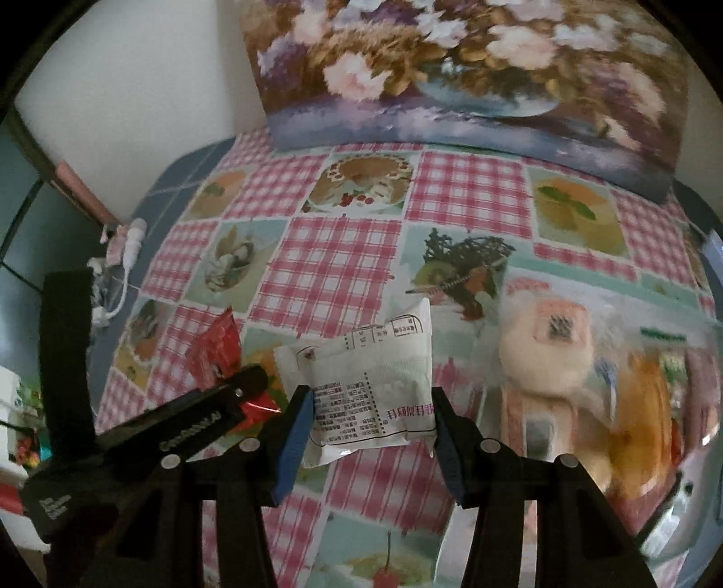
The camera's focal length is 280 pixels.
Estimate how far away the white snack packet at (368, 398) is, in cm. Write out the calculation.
Real size: about 5.3 cm
Endpoints: (352, 330), (381, 447)
Size in the image = sqrt((381 - 352)^2 + (447 - 330)^2) = 121 px
Distance = focal length * real size / size in the image = 280 * 5.3 / 121 = 12.3 cm
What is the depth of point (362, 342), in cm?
11.8
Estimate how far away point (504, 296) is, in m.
0.16
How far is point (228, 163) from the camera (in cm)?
40.0
